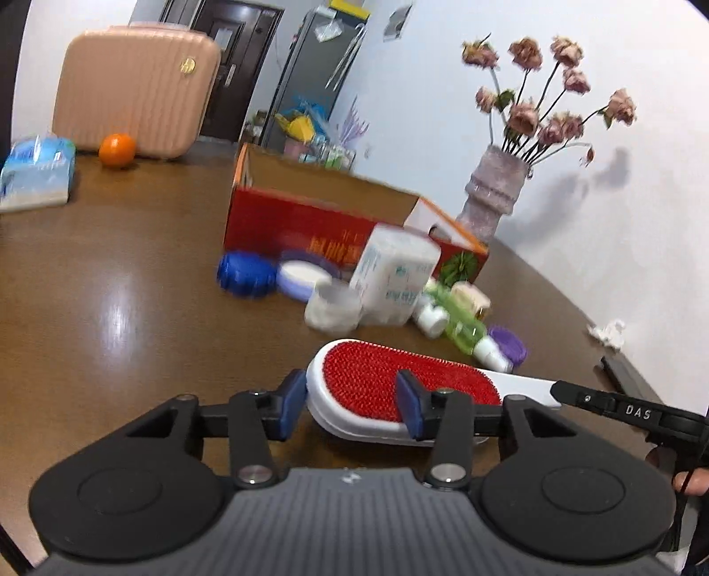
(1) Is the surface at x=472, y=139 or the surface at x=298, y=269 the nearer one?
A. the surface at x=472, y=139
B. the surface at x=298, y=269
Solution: B
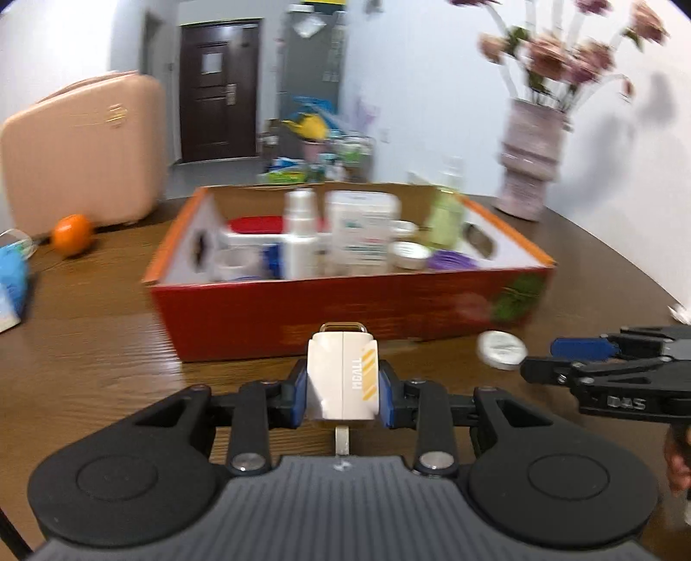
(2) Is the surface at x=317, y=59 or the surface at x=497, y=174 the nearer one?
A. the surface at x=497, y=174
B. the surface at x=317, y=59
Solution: A
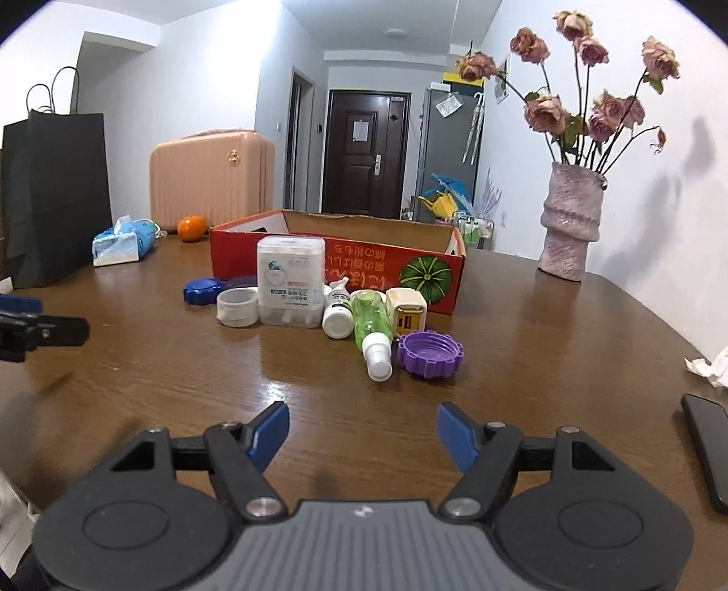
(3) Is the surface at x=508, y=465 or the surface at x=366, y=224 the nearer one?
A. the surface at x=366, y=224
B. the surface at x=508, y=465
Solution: B
